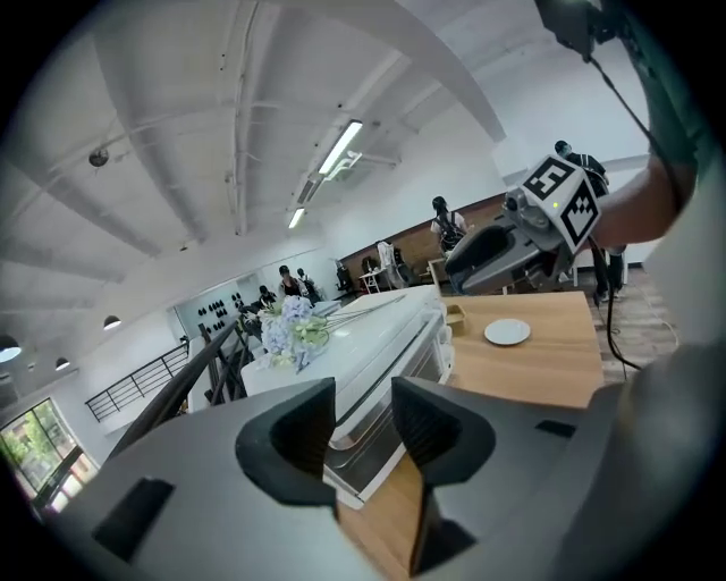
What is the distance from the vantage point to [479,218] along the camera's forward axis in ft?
8.721

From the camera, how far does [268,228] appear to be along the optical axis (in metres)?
5.424

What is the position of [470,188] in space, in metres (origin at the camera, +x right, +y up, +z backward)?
(1.949, 1.884, -2.512)

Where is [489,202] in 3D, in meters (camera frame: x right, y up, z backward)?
(2.233, 1.593, -2.394)

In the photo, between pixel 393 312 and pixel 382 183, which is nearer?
pixel 393 312

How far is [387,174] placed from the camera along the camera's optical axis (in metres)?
3.551

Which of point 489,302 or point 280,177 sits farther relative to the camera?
point 280,177

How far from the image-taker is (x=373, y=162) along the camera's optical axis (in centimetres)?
291.5

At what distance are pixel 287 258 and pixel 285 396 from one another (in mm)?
6547

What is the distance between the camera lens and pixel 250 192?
3.277 m

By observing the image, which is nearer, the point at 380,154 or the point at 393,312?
the point at 393,312

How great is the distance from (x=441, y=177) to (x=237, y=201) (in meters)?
4.340

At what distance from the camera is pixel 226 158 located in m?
2.024

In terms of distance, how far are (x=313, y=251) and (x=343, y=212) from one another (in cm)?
195.5

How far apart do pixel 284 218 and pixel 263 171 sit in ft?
9.650

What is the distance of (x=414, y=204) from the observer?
3.472m

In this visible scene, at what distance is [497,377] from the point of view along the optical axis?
35.8 centimetres

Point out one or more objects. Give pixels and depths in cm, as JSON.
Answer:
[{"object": "oven", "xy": [380, 340], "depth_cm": 26.0}]
